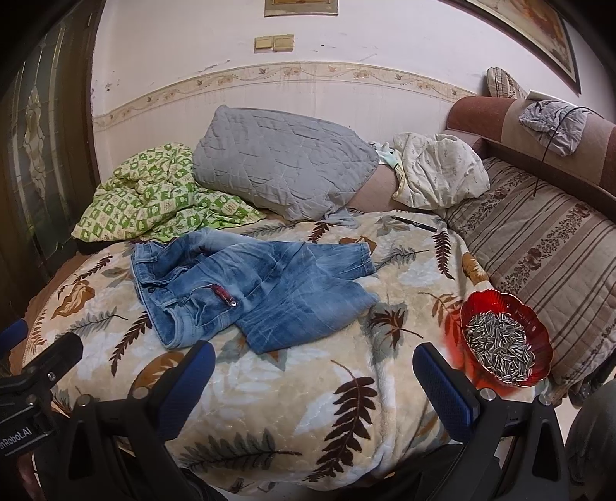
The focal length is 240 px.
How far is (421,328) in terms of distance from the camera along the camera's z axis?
0.348m

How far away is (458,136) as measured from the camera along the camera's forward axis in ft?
2.499

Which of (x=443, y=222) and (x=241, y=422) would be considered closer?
(x=241, y=422)

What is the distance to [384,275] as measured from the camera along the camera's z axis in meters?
0.467

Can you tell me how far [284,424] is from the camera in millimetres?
226

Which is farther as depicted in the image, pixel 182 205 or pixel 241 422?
pixel 182 205

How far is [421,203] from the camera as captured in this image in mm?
754

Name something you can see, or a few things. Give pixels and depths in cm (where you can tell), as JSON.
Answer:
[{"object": "leaf-patterned blanket", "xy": [292, 386], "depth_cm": 26.7}, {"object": "striped sofa cushion", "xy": [540, 247]}, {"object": "pen", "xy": [414, 223], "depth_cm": 69.8}]

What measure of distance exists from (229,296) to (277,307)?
0.286 ft

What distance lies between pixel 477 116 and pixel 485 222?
512 millimetres

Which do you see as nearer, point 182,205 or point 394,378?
point 394,378

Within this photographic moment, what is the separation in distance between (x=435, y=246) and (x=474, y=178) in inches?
11.65

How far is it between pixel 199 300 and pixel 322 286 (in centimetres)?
20.7

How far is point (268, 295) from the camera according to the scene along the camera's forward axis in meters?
0.404

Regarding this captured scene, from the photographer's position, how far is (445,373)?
7.6 cm

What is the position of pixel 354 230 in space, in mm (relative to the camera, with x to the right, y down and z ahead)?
(128, -56, 655)

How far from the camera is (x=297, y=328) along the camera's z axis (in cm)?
30.8

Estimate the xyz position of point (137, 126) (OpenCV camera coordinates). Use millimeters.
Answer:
(-892, -682, 888)
